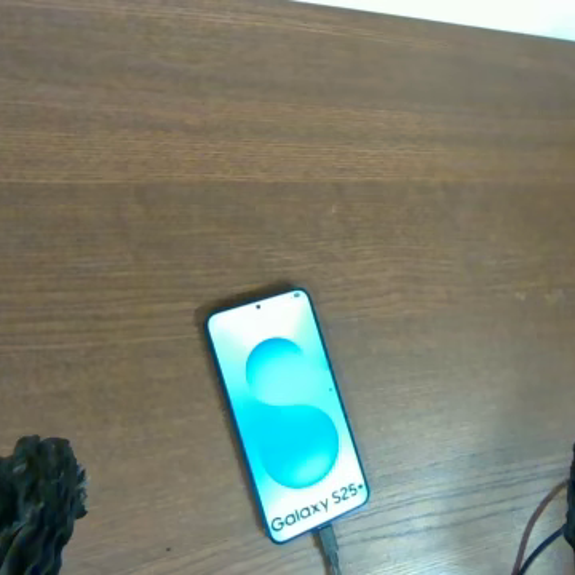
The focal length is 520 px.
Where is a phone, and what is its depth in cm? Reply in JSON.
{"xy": [297, 446], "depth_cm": 34.9}
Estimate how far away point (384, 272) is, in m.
0.40
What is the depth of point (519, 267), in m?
0.45
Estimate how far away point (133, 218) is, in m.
0.34
